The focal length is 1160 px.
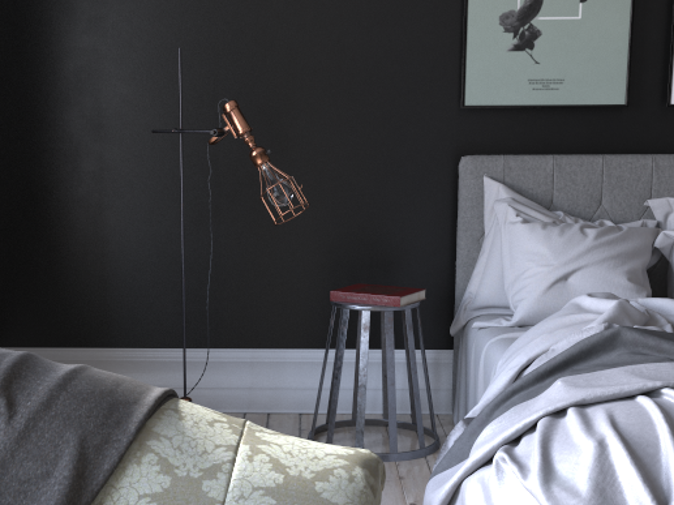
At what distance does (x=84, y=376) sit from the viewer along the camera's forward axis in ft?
6.16

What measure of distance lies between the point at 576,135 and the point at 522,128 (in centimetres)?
27

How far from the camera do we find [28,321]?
5.80 metres

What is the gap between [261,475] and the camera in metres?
1.81

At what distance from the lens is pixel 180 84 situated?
513 cm

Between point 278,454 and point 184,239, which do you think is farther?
point 184,239

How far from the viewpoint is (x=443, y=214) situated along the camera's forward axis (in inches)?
228

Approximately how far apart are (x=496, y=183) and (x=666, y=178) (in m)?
0.81

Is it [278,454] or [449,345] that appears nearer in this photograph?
[278,454]

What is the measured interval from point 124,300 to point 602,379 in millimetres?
2901

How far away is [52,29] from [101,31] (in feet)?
0.78

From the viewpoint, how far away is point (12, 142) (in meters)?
5.70

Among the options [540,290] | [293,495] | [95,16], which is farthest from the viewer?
[95,16]

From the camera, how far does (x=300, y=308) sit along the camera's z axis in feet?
19.2

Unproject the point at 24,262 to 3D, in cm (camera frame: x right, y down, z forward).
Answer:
(-158, 5, 577)

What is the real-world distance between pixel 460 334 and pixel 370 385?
53 centimetres

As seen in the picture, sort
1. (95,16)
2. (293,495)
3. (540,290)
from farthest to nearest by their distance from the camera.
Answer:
1. (95,16)
2. (540,290)
3. (293,495)

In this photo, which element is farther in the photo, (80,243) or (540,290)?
(80,243)

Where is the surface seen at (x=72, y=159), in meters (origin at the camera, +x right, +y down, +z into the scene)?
(-1.32, -0.46, 5.72)

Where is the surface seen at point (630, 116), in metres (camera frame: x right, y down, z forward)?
(1.40, -0.64, 5.77)

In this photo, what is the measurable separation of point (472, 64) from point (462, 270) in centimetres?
98

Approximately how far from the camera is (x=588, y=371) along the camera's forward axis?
3718mm

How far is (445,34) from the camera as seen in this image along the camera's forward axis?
5701 millimetres
